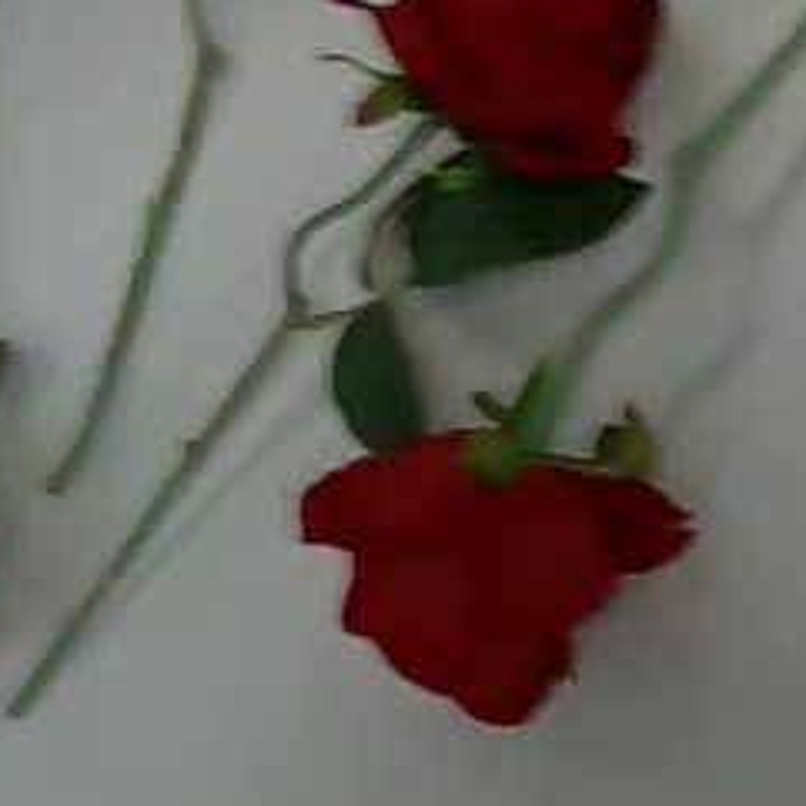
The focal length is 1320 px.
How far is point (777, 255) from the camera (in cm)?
33.9
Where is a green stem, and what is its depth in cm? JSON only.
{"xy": [690, 162], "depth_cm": 35.4}
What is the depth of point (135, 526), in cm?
44.9
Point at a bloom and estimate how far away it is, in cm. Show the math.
Location: (489, 600)
Endpoints: (392, 457), (577, 626)
Size in pixels = sqrt((577 - 392)^2 + (626 - 457)^2) = 251 px
Physical size: about 6.1 cm
Depth = focal length * physical size / size in pixels = 1320 * 6.1 / 251 = 32.1 cm
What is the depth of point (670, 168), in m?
0.36
